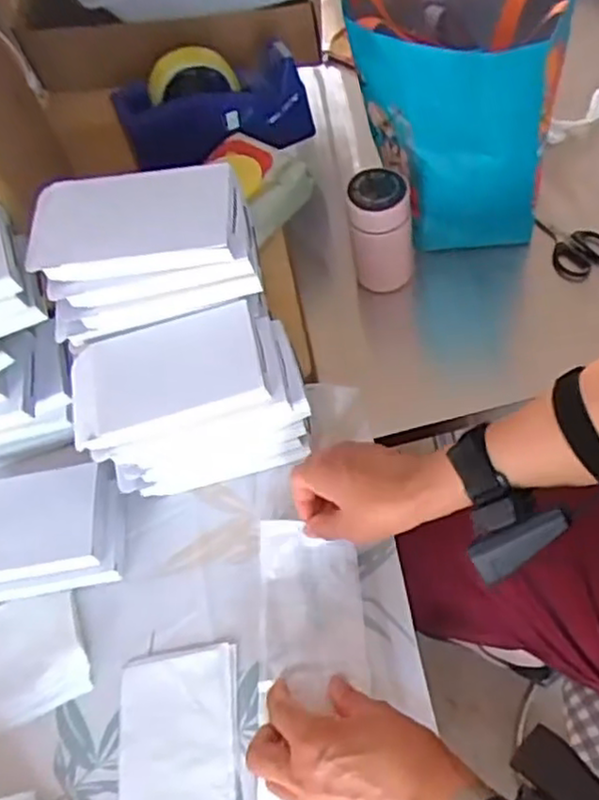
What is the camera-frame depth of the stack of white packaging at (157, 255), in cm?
54.8
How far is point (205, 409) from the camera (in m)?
0.527
